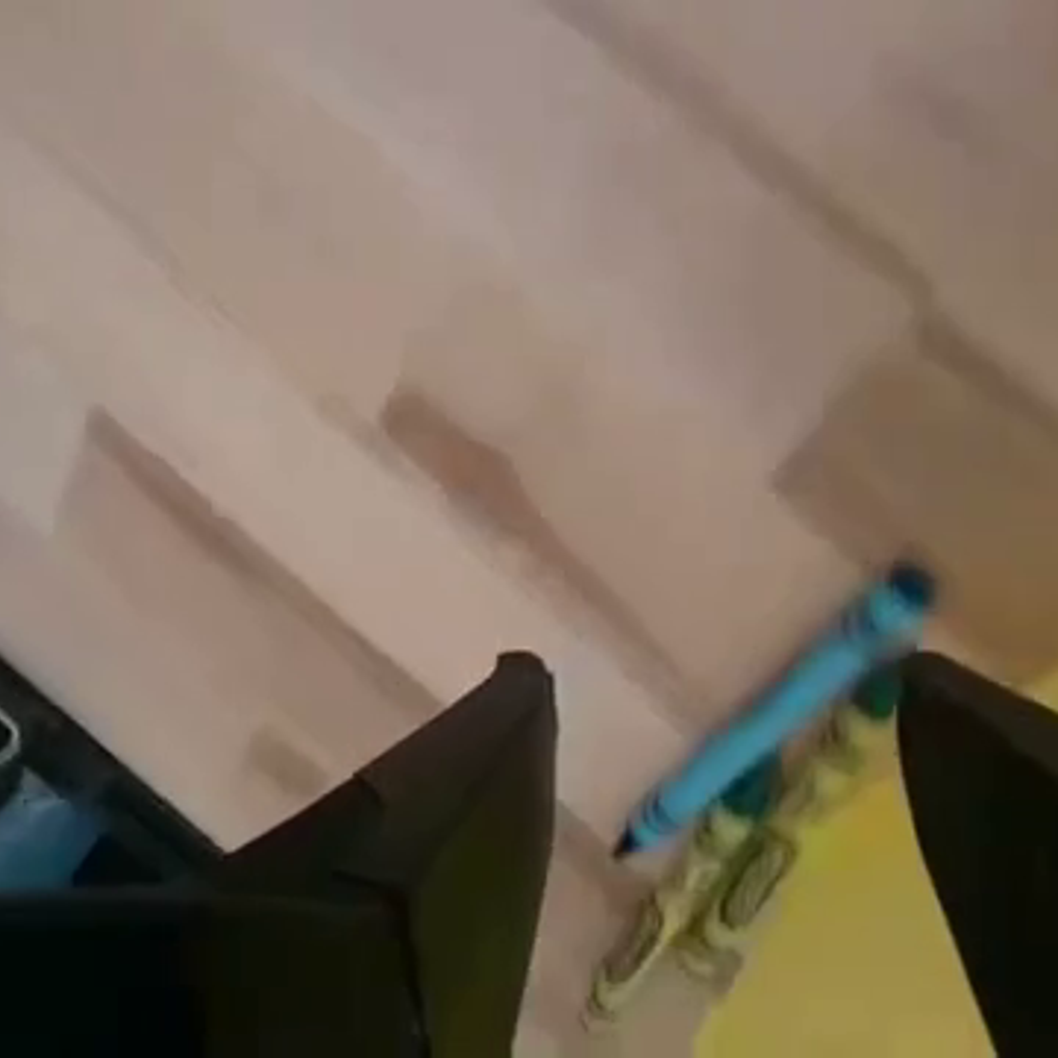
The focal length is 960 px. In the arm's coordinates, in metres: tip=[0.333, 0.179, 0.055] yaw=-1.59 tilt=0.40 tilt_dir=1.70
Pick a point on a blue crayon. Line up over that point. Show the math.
Blue crayon: at (880, 627)
Spot straight below the gripper: (853, 507)
Gap right in the image ≈ 0.007 m
Gap up in the image ≈ -0.021 m
Image right, in the arm's axes = (cos(yaw), sin(yaw)) = (cos(-1.59), sin(-1.59)) = (-0.019, -1.000)
Image up, in the arm's axes = (-sin(yaw), cos(yaw)) = (1.000, -0.019)
Move = gap right × image right + gap up × image up = 0.007 × (-0.019, -1.000) + (-0.021) × (1.000, -0.019) = (-0.021, -0.007) m
Target = tip + move = (0.333, 0.179) + (-0.021, -0.007) = (0.312, 0.172) m
Distance to move = √((-0.021)² + (-0.007)²) = 0.022 m
Lined up to begin with (within 0.02 m)? 0.022 ≥ 0.02, so no
